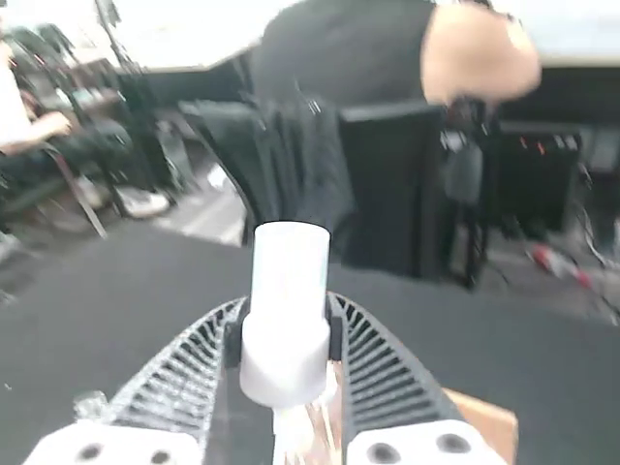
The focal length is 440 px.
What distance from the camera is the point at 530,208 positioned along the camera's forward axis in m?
1.41

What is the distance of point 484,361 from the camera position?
429 mm

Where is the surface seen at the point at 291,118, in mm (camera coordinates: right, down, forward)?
(-20, -160, 649)

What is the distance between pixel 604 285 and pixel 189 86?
1864 millimetres

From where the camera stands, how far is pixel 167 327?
1.761 feet

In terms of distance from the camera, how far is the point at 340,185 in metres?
0.67

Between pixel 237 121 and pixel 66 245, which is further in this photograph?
pixel 66 245

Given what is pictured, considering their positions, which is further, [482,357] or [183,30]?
[183,30]

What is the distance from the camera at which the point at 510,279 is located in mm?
1467

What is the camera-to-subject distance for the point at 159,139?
7.427 feet

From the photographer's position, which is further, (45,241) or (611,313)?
(45,241)

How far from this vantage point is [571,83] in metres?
1.15

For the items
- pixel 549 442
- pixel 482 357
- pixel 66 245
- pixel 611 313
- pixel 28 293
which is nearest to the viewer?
pixel 549 442

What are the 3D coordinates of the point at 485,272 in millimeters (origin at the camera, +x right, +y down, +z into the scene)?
(618, 156, 1504)

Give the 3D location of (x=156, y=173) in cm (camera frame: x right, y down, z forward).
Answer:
(-78.6, -28.2, 234.2)

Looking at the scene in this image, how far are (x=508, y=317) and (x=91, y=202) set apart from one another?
7.486 feet

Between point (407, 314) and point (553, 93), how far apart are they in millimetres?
988

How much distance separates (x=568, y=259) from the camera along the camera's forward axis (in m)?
1.49

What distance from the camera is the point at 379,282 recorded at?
21.18 inches

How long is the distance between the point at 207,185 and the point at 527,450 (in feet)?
7.45

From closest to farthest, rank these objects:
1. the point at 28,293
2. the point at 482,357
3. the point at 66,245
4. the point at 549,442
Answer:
the point at 549,442 → the point at 482,357 → the point at 28,293 → the point at 66,245

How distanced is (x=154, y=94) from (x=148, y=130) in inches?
7.60
